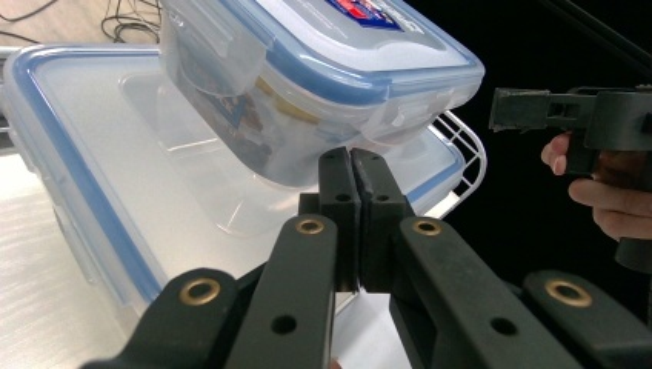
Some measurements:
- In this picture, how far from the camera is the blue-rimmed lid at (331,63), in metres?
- 0.096 metres or so.
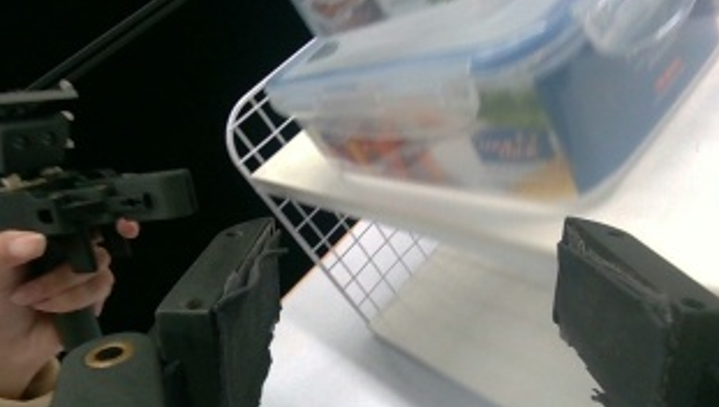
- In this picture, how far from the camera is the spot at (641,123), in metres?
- 0.169 metres or so.
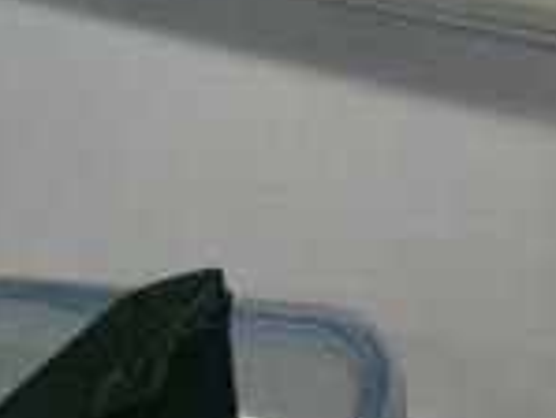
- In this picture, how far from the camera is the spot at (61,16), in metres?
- 0.409 metres or so.
